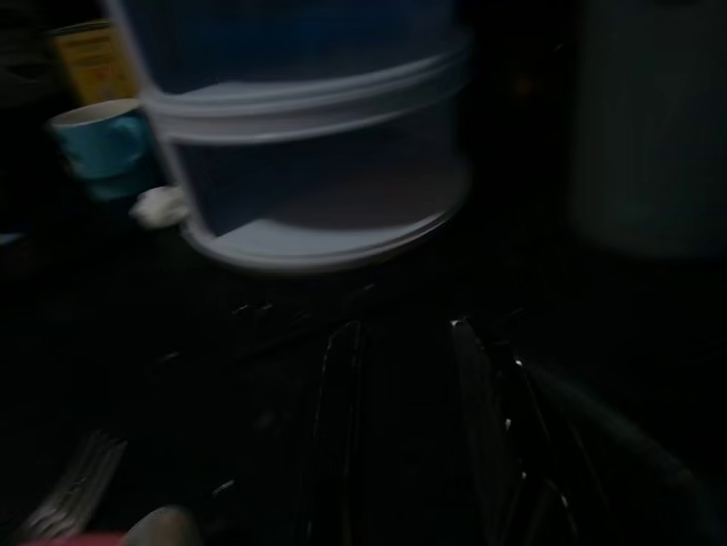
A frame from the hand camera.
Could you estimate how far the spot at pixel column 158, row 213 is from the camera? No need to be exact. Answer: 396 mm.
At what distance from the camera does the teal cup at column 102, row 143 appear? No need to be exact. Answer: 427 mm.
distance from camera to the spot at pixel column 149, row 225? No need to be exact. Answer: 399 mm.
Estimate the distance that separates the teal cup at column 102, row 143 and the spot at pixel column 416, row 241. No need to be exact. Answer: 313 mm.
Is the spot at pixel column 167, row 410 farther from the camera than the spot at pixel column 232, row 323, or is it the other way around? Answer: The spot at pixel column 232, row 323.
Can you estimate how far the spot at pixel column 167, row 410 is from the spot at pixel column 46, row 499? No need to be exact. Answer: 60 mm.
quick q: the spot at pixel column 46, row 499 farther from cam than the spot at pixel column 416, row 241? Answer: No.
How far is the spot at pixel column 348, row 294 from where the picture was taken? No need to be exact. Answer: 299 mm.
